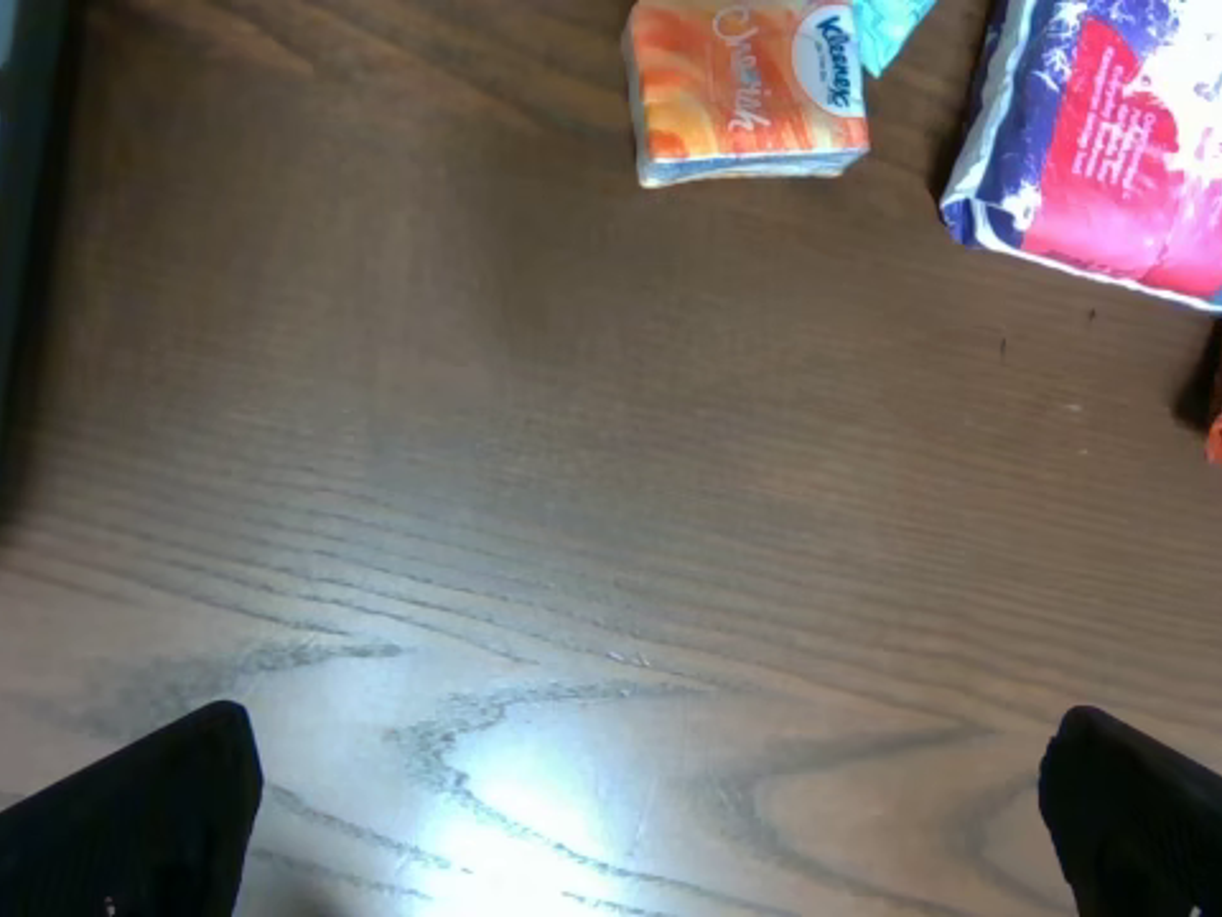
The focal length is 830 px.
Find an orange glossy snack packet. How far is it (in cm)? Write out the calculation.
Location: (744, 67)
Edge pixels: (630, 94), (861, 80)
Size in the image = sqrt((861 - 630)^2 + (94 - 80)^2) = 231 px
True size: about 7.3 cm
Distance from the camera = focal length * true size / size in the image = 830 * 7.3 / 231 = 26.2 cm
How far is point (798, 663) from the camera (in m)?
0.308
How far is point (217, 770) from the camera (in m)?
0.090
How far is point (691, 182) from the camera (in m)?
0.286
